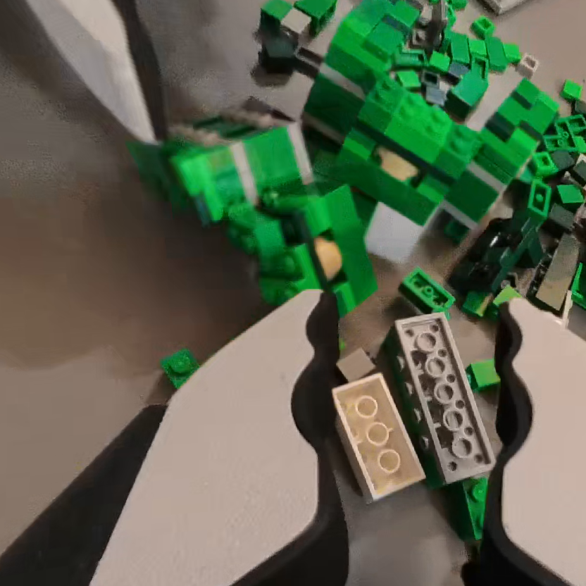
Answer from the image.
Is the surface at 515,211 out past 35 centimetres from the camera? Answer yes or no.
No.

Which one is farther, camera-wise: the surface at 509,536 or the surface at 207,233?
The surface at 207,233.

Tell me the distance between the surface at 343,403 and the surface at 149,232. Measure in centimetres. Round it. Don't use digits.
Eight centimetres.

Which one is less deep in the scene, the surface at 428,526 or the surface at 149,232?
The surface at 428,526.

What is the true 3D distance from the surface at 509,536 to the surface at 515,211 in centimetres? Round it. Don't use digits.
Fifteen centimetres.

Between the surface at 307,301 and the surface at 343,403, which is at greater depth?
The surface at 343,403.

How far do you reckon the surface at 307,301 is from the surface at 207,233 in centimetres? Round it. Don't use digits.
Seven centimetres.

